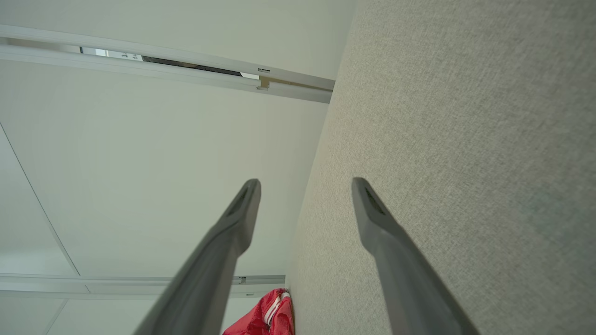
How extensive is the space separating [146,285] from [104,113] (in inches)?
34.45

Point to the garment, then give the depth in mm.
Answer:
[266,318], 565 mm

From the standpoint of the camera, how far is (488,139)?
0.136 m

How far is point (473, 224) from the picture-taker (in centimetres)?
14.1

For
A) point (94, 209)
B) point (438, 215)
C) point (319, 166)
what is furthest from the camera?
point (94, 209)

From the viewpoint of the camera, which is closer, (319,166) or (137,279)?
(319,166)

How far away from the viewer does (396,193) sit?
0.209m

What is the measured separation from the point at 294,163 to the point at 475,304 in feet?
2.434

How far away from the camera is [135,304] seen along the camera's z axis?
1.119 metres

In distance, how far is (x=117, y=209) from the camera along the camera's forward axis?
87.6 cm

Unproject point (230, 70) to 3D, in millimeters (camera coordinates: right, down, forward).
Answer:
(-198, -284, 669)

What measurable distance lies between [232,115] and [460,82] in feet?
2.216

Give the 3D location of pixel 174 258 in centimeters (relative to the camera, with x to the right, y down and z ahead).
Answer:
(-58.0, 43.2, 106.1)

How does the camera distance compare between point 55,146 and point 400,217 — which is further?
point 55,146

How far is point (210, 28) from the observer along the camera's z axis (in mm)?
605

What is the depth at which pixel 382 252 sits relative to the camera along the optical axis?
0.076 m

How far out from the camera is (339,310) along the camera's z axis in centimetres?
30.1

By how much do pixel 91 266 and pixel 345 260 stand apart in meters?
1.311
